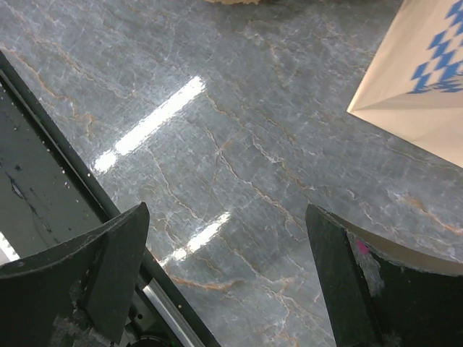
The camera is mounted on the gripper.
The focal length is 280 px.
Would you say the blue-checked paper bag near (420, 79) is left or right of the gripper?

I'm going with right.

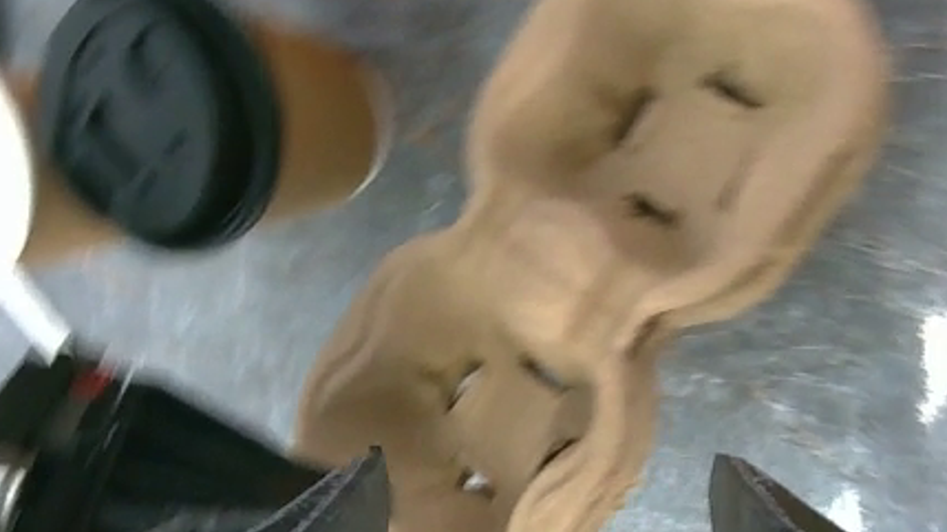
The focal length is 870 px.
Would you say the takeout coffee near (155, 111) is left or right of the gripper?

I'm going with left.

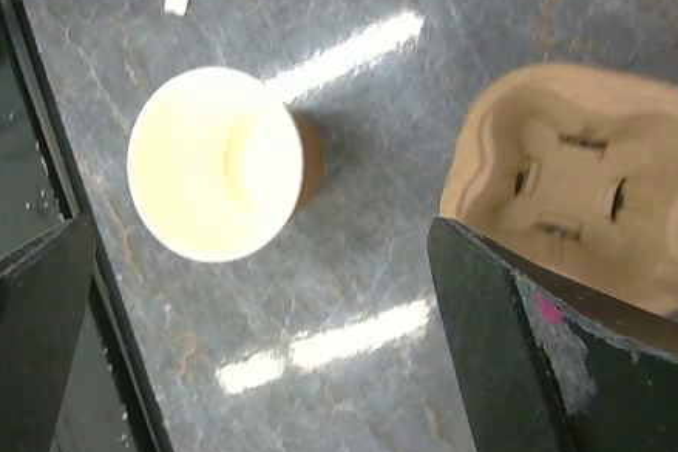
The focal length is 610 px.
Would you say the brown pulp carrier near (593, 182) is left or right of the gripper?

I'm going with right.

